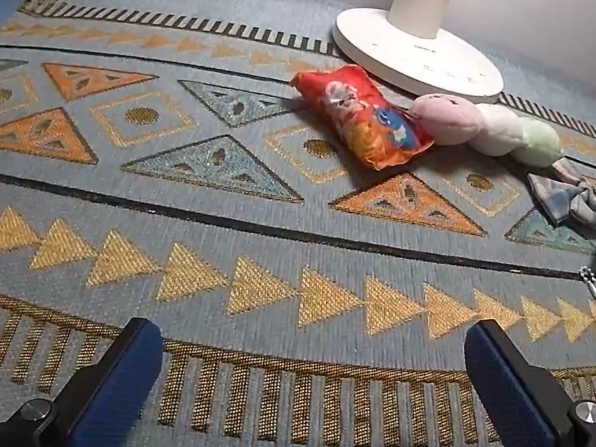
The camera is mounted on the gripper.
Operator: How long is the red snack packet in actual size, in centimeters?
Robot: Roughly 7.0 centimeters.
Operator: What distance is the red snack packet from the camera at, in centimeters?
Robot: Roughly 20.7 centimeters.
